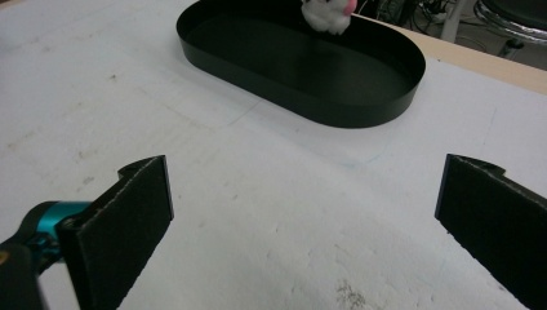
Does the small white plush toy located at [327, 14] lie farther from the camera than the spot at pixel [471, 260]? Yes
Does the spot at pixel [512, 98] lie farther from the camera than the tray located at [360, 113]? Yes
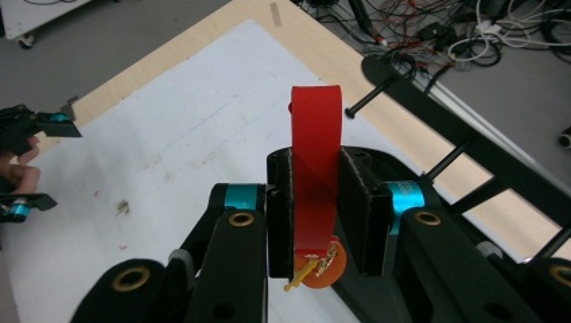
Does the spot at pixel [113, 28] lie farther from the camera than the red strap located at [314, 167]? Yes
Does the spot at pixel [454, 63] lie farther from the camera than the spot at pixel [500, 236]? Yes
